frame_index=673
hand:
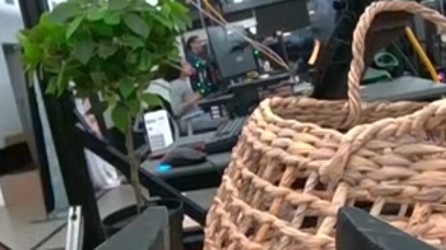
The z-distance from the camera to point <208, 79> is 4.27m.
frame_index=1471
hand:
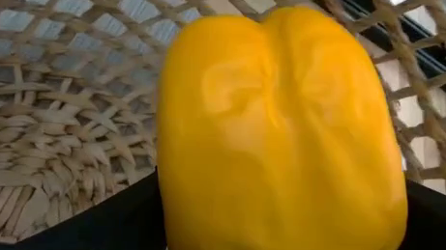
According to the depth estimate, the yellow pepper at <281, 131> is 0.07m from the camera.
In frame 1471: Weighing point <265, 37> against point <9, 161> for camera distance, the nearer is point <265, 37>.
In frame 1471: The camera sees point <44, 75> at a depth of 0.21m.
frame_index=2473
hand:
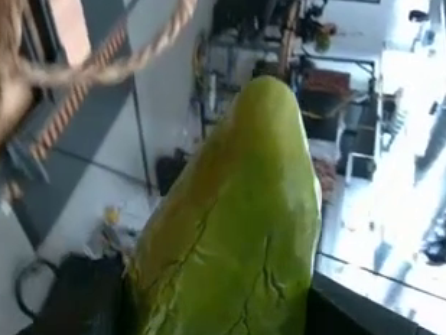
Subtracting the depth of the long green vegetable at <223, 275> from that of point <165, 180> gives 4.09m.
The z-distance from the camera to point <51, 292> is 2.45m.
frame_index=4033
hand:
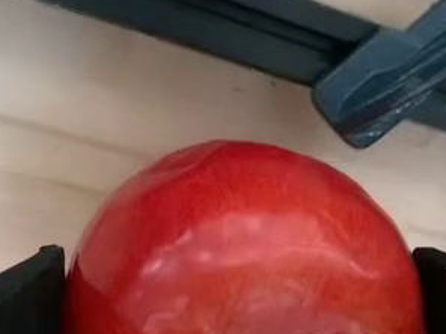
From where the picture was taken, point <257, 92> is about 0.14m away.
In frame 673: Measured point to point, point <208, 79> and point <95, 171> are 3.51m apart.
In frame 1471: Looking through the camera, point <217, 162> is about 0.07m away.
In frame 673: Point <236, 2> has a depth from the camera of 5.27m.
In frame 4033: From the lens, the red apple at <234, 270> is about 0.08m away.
